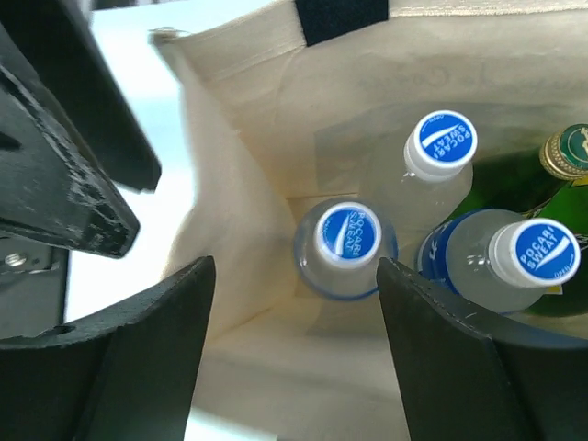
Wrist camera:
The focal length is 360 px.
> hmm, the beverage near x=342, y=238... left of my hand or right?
Going by the photo, right.
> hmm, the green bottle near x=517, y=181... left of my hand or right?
Going by the photo, right.
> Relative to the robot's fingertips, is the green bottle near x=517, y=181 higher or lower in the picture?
In the picture, the green bottle near x=517, y=181 appears higher than the robot's fingertips.
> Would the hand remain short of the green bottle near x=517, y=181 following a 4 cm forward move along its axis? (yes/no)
Yes
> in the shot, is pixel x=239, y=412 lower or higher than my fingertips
Pixel x=239, y=412 is lower in the shot.
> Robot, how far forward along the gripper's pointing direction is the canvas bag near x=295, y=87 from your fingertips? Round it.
8 cm from the fingertips.
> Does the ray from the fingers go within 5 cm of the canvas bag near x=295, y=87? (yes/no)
Yes
